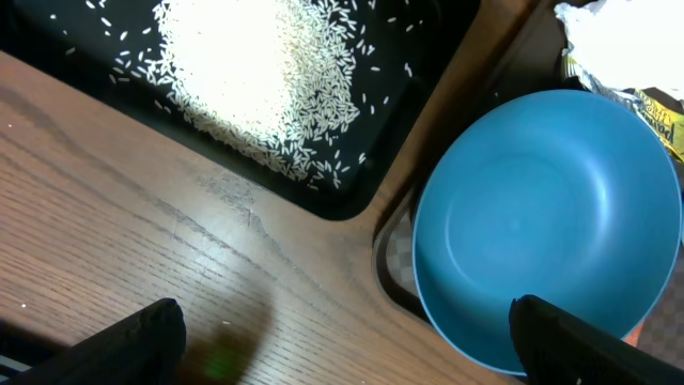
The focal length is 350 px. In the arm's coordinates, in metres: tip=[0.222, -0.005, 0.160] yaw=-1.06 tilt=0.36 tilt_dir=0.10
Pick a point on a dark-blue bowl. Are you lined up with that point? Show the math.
Dark-blue bowl: pixel (549, 215)
Where the gripper would land: (310, 214)
Error right in the image: about 0.197 m
Error up in the image: about -0.006 m
Image right, in the arm's axes = (cos(yaw), sin(yaw)) = (cos(-1.06), sin(-1.06)) = (0.489, -0.872)
Image up, in the arm's axes = (-sin(yaw), cos(yaw)) = (0.872, 0.489)
Move = error right * image right + error up * image up = 0.197 * (0.489, -0.872) + (-0.006) * (0.872, 0.489) = (0.091, -0.175) m
Target = tip + move = (0.222, -0.005) + (0.091, -0.175) = (0.313, -0.180) m
Distance to move = sqrt(0.091^2 + (-0.175)^2) = 0.197 m
Lined up (within 0.02 m)? 0.197 >= 0.02, so no
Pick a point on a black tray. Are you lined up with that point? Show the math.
Black tray: pixel (34, 41)
Where the gripper would land: (310, 214)
Error right in the image: about -0.177 m
Error up in the image: about 0.112 m
Image right, in the arm's axes = (cos(yaw), sin(yaw)) = (cos(-1.06), sin(-1.06)) = (0.489, -0.872)
Image up, in the arm's axes = (-sin(yaw), cos(yaw)) = (0.872, 0.489)
Move = error right * image right + error up * image up = -0.177 * (0.489, -0.872) + 0.112 * (0.872, 0.489) = (0.011, 0.209) m
Target = tip + move = (0.222, -0.005) + (0.011, 0.209) = (0.233, 0.204) m
Distance to move = sqrt(0.011^2 + 0.209^2) = 0.209 m
Lined up (within 0.02 m)? 0.209 >= 0.02, so no
